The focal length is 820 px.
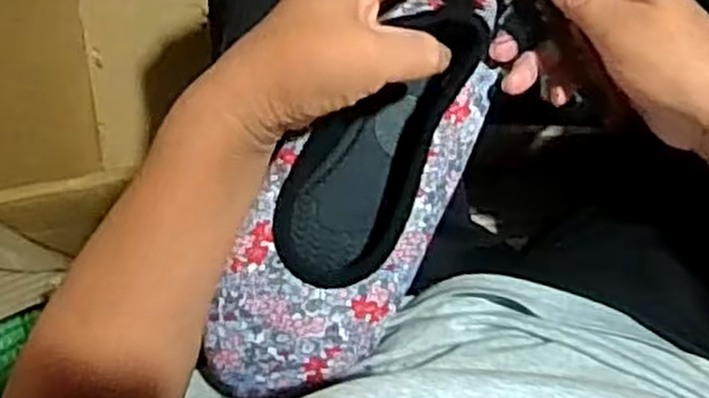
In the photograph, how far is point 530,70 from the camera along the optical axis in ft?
1.416

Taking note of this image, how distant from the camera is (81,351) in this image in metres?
0.389

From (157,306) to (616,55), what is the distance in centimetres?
24.7

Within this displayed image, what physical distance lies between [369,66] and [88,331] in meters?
0.179

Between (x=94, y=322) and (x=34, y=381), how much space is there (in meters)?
0.045

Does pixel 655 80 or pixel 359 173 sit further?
pixel 359 173

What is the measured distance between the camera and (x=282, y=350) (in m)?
0.433

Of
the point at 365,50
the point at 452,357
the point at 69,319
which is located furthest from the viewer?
the point at 452,357

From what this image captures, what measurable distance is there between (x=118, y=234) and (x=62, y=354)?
62 millimetres

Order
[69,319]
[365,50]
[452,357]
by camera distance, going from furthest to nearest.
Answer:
[452,357], [69,319], [365,50]

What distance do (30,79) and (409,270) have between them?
1.729 ft

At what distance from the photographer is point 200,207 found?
15.50 inches

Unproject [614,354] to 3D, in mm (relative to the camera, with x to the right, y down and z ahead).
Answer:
(138, 82, 434)

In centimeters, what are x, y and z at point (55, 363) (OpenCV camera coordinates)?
(-14.2, 7.8, 39.5)

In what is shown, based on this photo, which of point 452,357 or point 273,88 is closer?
point 273,88

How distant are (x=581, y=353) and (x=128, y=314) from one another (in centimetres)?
23.3

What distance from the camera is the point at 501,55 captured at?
16.99 inches

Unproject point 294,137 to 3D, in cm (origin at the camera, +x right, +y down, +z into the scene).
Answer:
(-3.1, -3.3, 43.0)

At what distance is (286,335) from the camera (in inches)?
16.89

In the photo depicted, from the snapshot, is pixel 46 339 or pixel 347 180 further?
pixel 347 180

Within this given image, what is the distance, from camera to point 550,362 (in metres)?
0.431

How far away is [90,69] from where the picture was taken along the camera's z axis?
0.893m

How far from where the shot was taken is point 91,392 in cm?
40.1
